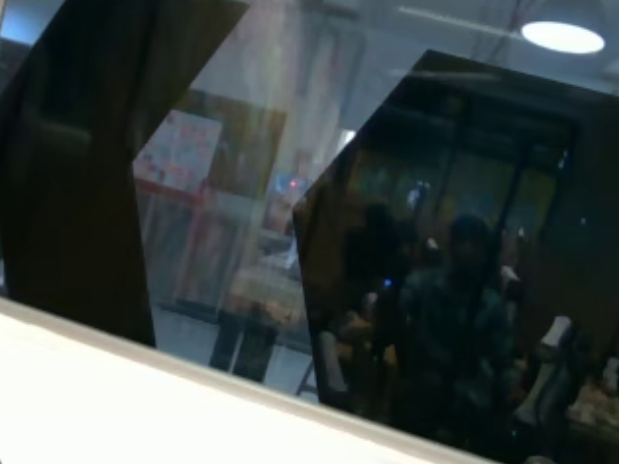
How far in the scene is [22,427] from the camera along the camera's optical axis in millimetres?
745

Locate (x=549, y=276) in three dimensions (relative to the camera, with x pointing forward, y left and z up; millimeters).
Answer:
(724, -261, -50)

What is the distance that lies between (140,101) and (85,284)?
232 millimetres

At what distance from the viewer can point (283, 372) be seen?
29.56 inches

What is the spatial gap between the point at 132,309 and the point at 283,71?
1.097ft

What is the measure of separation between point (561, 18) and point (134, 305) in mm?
576

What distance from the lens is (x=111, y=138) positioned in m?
0.758

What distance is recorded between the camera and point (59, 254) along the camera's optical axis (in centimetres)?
76.8

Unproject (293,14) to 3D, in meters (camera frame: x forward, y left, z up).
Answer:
(0.736, 0.020, 0.245)

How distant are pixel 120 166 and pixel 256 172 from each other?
166mm

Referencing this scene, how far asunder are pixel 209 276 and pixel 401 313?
0.750ft

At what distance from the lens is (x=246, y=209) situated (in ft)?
2.453

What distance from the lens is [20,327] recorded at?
0.746m

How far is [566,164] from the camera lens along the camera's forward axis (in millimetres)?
718

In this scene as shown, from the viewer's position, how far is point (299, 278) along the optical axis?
0.746 m

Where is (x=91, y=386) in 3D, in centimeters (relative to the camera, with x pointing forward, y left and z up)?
(73.5, 26.1, -18.4)

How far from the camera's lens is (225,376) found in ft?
2.449

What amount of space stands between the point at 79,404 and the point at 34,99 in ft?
1.233
